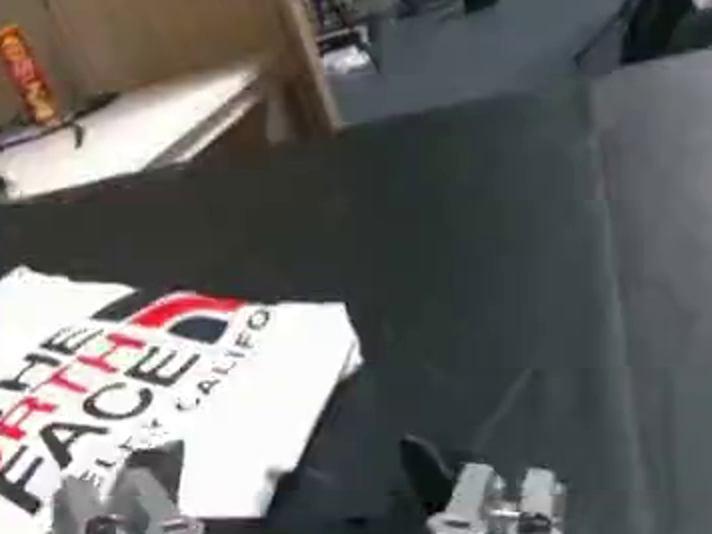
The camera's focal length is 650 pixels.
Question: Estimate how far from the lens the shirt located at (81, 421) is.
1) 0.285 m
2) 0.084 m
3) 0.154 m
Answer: 1

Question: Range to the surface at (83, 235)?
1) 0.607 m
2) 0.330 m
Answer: 1

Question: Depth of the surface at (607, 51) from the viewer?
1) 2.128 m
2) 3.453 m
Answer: 2

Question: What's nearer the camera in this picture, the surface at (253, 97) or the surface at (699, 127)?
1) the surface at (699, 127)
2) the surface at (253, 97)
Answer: 1

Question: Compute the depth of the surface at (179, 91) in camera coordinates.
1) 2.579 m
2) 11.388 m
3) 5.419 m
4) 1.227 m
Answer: 4

